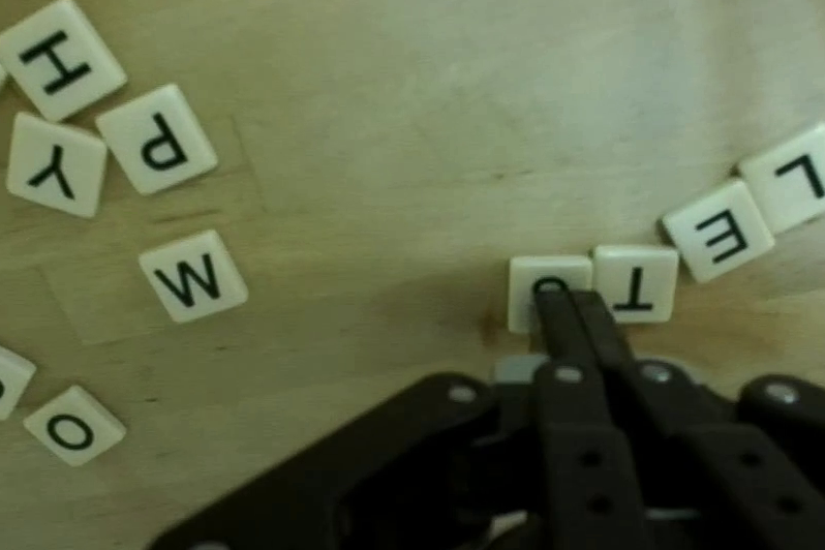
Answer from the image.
If a printed copy of the photo were rotated by 180 degrees once, where would the block located at column 51, row 50 be, right or left? Answer: right
Which side of the photo is the block located at column 51, row 50 on, right or left? Answer: left
